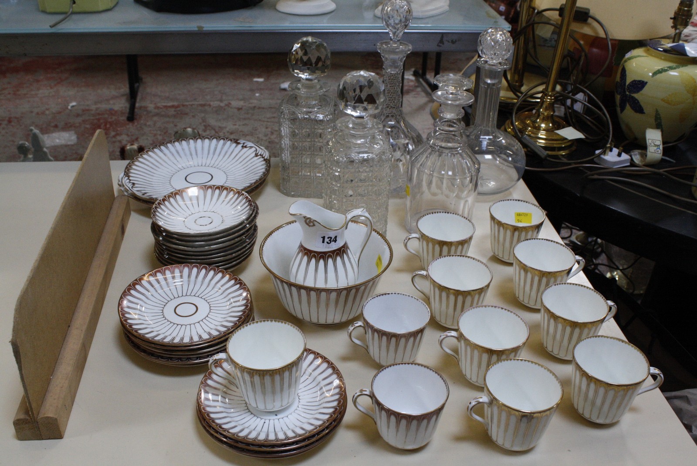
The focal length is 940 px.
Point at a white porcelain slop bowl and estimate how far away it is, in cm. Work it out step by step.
Position in the image: (325, 297)
Edge pixels: (266, 269), (379, 278)
Size in pixels = sqrt((379 - 266)^2 + (278 - 269)^2) = 113 px
Real size: about 12.7 cm
Distance = focal length * real size / size in pixels = 940 * 12.7 / 113 = 105.6 cm
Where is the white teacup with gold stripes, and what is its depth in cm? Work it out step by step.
Position in the image: (266, 363)
Edge pixels: (260, 320), (273, 410)
Size in pixels = sqrt((273 - 260)^2 + (410 - 320)^2) = 91 px
Real size: about 9.3 cm
Distance = focal length * real size / size in pixels = 940 * 9.3 / 91 = 96.1 cm
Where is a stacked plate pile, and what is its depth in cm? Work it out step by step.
Position in the image: (275, 423)
Edge pixels: (199, 419), (346, 404)
Size in pixels = sqrt((346 - 199)^2 + (419 - 404)^2) = 148 px
Real size: about 14.8 cm
Distance = focal length * real size / size in pixels = 940 * 14.8 / 148 = 94.0 cm
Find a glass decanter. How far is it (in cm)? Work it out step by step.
Position in the image: (486, 115)
Edge pixels: (490, 27), (497, 193)
Size in pixels = sqrt((497 - 490)^2 + (193 - 27)^2) = 166 px
Real size: about 23.8 cm
Distance = focal length * real size / size in pixels = 940 * 23.8 / 166 = 134.8 cm
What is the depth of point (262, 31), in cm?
160.4
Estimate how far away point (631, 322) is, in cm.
145.2
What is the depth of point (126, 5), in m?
1.686
